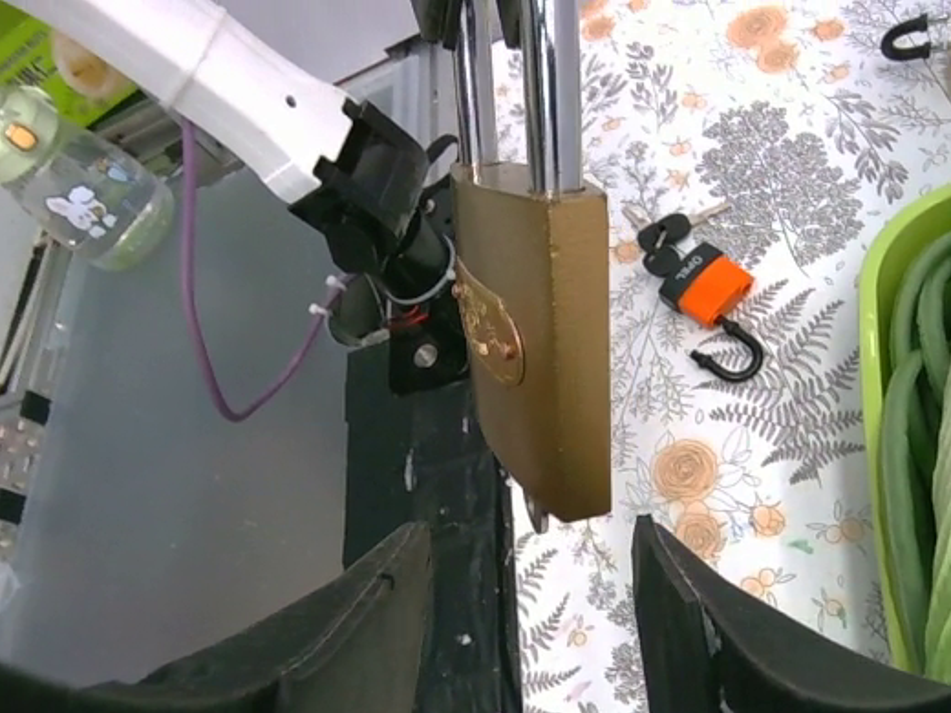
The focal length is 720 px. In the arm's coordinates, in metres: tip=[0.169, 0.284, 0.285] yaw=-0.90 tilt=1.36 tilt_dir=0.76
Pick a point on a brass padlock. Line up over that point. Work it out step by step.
Brass padlock: pixel (531, 291)
Where the gripper would land: (733, 697)
Offset right in the image ≈ 0.023 m, ignoring height (the point only appears left of the landing spot because of the viewpoint)
Offset up in the image ≈ 0.018 m
Image right, in the arm's axes = (cos(yaw), sin(yaw)) = (cos(-0.90), sin(-0.90)) = (0.622, -0.783)
Image up, in the arm's axes = (-sin(yaw), cos(yaw)) = (0.783, 0.622)
Move = offset right × image right + offset up × image up = 0.023 × (0.622, -0.783) + 0.018 × (0.783, 0.622) = (0.028, -0.007) m
Target = tip + move = (0.169, 0.284) + (0.028, -0.007) = (0.197, 0.277) m
Distance to move = √(0.028² + (-0.007)²) = 0.029 m
Already lined up (within 0.02 m)? 0.029 ≥ 0.02, so no
